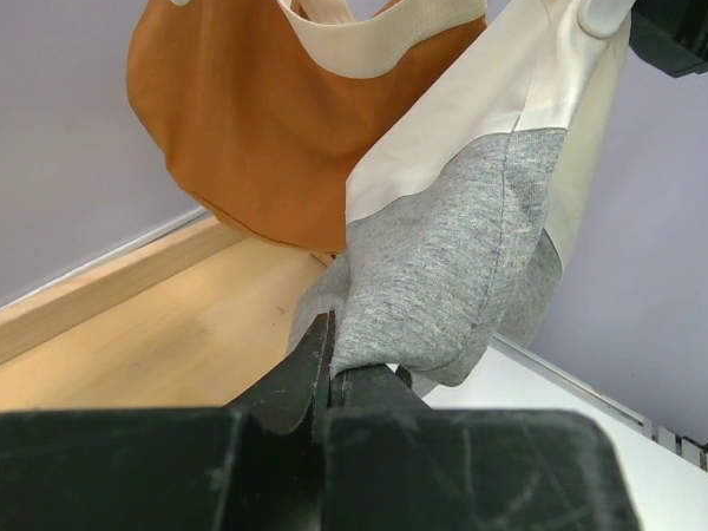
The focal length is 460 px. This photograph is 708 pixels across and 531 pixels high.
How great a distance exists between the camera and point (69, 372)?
0.411 m

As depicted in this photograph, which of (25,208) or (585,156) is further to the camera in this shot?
(25,208)

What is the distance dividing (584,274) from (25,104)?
1.947 ft

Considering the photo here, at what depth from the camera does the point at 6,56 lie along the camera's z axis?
0.355 metres

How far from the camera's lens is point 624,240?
511 mm

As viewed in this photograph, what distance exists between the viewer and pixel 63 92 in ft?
1.326

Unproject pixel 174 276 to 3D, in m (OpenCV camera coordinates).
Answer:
(-0.205, 0.013, 0.526)

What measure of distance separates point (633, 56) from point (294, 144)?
346 millimetres

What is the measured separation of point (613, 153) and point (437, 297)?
18.19 inches

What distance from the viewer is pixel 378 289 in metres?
0.113

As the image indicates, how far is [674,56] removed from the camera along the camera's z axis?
0.181 m

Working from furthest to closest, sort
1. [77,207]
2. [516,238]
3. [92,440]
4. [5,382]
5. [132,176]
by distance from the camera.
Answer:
[132,176]
[77,207]
[5,382]
[516,238]
[92,440]

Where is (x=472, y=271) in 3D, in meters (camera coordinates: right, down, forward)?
(0.030, 0.002, 0.117)

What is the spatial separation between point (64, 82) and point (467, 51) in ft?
1.251

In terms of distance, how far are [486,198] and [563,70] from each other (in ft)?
0.173

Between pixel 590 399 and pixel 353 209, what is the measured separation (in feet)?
1.761

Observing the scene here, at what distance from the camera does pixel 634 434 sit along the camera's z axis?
527mm

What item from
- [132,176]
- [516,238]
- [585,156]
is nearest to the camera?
[516,238]

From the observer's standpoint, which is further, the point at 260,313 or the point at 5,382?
the point at 260,313

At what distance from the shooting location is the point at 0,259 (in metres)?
0.428

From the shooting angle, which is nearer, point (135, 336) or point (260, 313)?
point (135, 336)

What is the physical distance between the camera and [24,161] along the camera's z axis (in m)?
0.404

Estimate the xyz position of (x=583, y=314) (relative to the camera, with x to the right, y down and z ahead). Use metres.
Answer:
(0.289, 0.062, 0.575)
